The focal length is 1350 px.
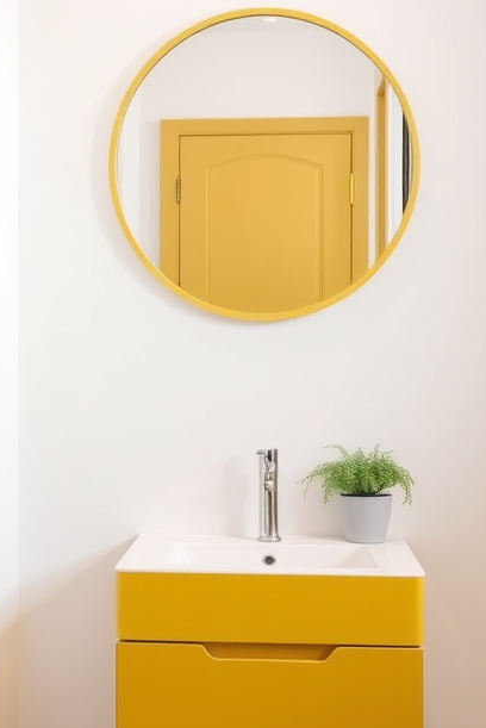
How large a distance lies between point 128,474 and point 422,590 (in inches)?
28.6

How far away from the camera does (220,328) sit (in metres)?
2.85

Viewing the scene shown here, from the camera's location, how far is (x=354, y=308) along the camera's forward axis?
284cm

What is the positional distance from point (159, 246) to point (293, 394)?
0.42m

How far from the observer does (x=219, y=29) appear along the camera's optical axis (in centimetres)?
284

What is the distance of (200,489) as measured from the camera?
285cm

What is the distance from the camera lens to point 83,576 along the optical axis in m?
2.84

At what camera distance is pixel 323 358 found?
2.84 metres

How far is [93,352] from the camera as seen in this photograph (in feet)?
9.36

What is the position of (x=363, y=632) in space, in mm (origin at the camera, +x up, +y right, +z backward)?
(-478, 214, -2409)

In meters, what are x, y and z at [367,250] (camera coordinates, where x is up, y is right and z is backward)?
(0.23, 0.25, -2.82)

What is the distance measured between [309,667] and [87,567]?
2.12 ft

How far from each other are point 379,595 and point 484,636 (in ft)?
1.56

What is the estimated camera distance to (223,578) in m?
2.41

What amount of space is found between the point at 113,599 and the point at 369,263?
0.88 metres

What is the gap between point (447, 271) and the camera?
2829mm

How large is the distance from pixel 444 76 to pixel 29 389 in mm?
1082

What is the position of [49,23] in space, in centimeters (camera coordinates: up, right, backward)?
(72, -41, -287)
